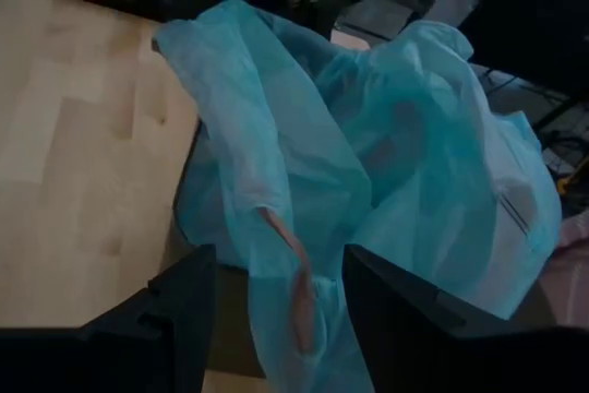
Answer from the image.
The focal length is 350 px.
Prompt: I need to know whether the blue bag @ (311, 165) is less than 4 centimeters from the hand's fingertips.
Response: nope

